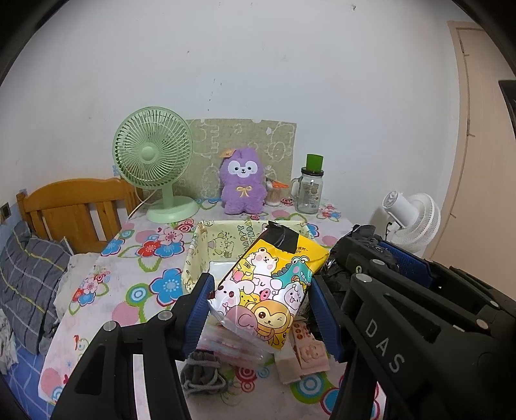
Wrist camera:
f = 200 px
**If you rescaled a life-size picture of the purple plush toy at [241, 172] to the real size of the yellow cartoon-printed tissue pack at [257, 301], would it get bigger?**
no

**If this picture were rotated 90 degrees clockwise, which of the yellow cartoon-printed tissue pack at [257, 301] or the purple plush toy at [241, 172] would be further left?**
the yellow cartoon-printed tissue pack

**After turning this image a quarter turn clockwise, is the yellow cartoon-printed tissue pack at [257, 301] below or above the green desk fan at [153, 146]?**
below

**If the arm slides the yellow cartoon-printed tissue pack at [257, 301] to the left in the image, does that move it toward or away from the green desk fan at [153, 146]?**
toward

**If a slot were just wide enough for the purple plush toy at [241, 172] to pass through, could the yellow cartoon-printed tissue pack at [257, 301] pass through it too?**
yes

